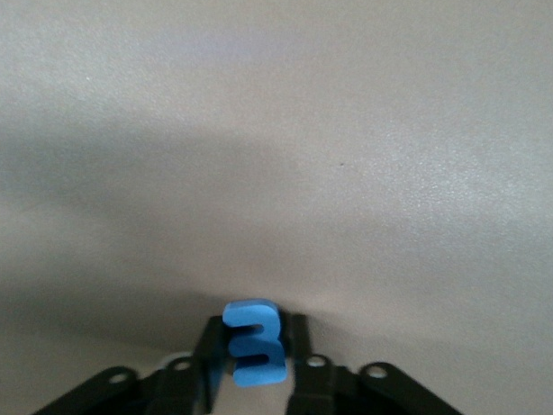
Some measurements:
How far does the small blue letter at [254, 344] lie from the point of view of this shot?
Around 15.0 cm.
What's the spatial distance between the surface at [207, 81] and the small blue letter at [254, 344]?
Around 11.4 cm.
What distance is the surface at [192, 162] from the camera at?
Around 14.9 cm.
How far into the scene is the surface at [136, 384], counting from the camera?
Around 11.0 cm.
